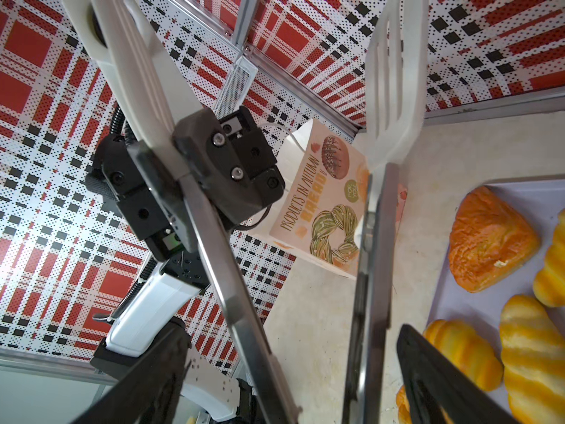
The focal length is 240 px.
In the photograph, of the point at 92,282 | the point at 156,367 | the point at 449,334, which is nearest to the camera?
the point at 156,367

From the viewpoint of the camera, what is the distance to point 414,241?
0.45m

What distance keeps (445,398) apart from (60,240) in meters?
0.88

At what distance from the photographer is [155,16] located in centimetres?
62.7

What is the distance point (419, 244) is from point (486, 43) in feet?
1.06

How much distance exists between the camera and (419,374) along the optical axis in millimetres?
79

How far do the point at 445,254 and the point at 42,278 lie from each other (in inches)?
38.31

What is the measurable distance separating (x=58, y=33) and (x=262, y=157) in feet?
2.44

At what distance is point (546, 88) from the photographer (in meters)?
0.37

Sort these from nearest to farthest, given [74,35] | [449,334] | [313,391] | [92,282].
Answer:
1. [449,334]
2. [313,391]
3. [74,35]
4. [92,282]

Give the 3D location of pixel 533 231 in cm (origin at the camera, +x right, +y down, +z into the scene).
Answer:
(31.3, 2.3, 28.7)

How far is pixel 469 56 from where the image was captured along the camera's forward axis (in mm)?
396

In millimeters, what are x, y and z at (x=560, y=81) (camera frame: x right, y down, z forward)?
(432, -191, 351)

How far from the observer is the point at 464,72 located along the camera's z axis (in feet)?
1.42

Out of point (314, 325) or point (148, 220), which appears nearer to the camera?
point (148, 220)

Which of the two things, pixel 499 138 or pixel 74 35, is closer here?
pixel 499 138

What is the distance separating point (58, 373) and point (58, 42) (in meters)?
0.83

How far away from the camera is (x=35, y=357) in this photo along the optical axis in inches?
27.76

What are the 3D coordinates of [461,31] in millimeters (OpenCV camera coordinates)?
(284, -267, 362)

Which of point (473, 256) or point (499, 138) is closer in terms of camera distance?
point (473, 256)

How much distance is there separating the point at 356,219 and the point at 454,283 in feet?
0.56

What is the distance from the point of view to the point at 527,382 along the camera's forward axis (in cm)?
23.6

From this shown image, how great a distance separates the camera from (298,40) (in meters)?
0.56
